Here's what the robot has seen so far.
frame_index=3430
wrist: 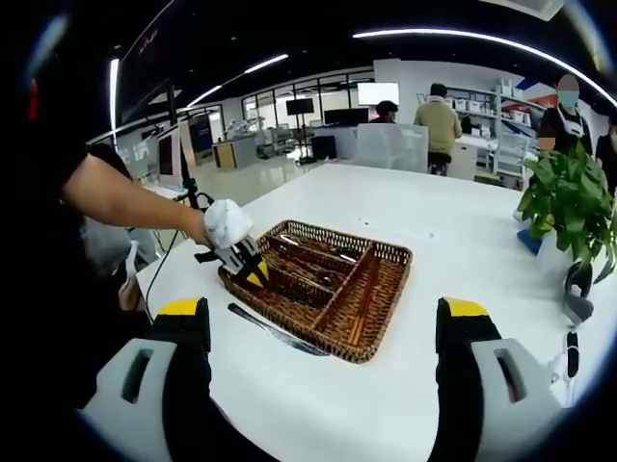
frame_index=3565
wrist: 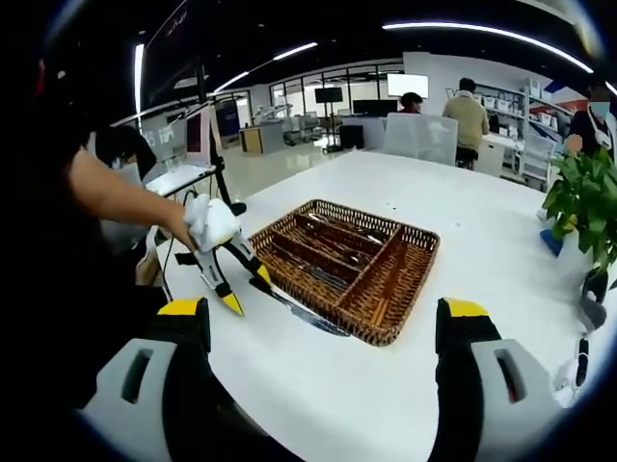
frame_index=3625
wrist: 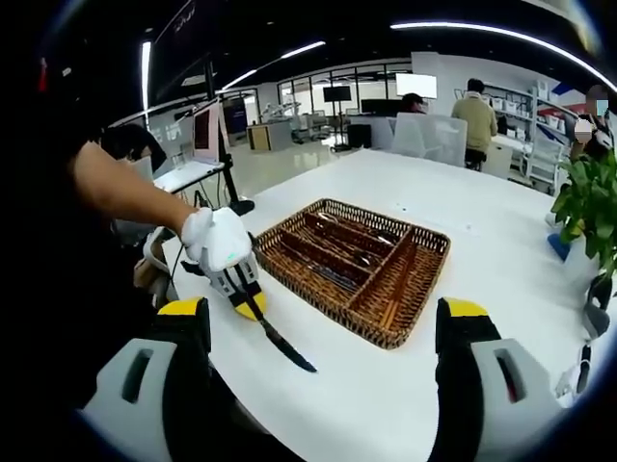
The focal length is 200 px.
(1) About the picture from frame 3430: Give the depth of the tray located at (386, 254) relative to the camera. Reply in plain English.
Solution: Its depth is about 44.0 cm.
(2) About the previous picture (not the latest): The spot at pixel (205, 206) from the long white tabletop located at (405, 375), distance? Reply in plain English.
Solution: ~36.3 cm
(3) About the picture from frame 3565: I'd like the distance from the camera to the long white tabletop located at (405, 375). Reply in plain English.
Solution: I'd estimate 19.5 cm.
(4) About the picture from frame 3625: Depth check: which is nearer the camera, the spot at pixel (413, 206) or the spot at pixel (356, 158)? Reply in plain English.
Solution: The spot at pixel (413, 206), it seems.
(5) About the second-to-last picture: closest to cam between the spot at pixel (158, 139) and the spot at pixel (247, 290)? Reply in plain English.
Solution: The spot at pixel (247, 290) is closer to the camera.
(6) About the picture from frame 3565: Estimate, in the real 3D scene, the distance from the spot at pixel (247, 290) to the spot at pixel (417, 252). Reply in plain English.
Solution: Best guess: 36.4 cm.
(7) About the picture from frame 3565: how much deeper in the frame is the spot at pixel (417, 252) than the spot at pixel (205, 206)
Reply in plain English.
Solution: 15.4 cm, approximately.
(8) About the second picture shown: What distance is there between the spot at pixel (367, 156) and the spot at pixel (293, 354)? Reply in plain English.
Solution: Around 107.0 cm, point to point.
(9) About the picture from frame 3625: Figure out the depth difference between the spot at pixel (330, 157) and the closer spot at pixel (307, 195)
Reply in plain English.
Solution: The gap is 335.3 cm.
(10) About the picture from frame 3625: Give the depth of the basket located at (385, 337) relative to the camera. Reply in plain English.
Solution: Around 22.6 cm.
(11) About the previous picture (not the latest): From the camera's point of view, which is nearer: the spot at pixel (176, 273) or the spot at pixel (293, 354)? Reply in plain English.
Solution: The spot at pixel (293, 354) sits closer.
